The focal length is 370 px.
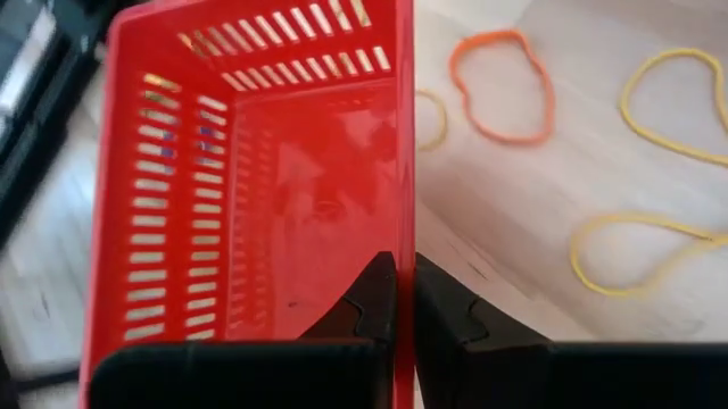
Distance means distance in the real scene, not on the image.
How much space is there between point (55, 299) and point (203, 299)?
11.95 inches

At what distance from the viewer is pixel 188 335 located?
0.516 feet

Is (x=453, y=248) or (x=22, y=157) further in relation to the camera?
(x=22, y=157)

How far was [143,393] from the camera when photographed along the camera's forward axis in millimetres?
36

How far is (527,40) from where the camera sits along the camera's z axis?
19.0 cm

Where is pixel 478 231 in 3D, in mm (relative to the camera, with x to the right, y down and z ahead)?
(56, 12, 186)

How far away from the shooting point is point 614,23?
0.568 feet

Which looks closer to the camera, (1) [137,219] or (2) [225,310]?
(1) [137,219]

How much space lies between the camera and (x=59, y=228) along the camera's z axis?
0.38m

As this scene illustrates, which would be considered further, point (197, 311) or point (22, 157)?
point (22, 157)

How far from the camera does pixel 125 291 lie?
0.14m

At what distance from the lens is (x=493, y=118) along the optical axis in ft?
0.63

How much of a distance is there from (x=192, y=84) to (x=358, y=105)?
7.7cm

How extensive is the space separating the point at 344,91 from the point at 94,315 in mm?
133

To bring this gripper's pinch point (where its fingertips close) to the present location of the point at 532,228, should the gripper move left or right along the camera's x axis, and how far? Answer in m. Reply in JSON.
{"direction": "right", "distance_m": 0.069}

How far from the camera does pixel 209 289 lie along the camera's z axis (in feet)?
0.55

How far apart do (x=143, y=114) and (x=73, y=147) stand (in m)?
0.33

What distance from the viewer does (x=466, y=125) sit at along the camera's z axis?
0.20m

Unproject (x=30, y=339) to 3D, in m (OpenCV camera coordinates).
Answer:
(-0.337, 0.131, 0.365)

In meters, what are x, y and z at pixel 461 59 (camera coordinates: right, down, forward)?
(0.053, -0.083, 0.205)

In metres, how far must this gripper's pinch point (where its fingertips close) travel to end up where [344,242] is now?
0.06

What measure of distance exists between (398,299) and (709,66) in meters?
0.17

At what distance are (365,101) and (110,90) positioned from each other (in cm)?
10.2

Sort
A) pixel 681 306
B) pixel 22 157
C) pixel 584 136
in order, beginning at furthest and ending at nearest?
pixel 22 157
pixel 584 136
pixel 681 306

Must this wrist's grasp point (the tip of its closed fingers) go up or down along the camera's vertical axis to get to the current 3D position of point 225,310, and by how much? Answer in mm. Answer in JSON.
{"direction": "down", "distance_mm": 29}

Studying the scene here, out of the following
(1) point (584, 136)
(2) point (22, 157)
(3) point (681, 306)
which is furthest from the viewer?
(2) point (22, 157)

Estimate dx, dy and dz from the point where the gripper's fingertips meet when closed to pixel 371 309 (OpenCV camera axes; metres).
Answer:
(-0.009, 0.000, -0.039)
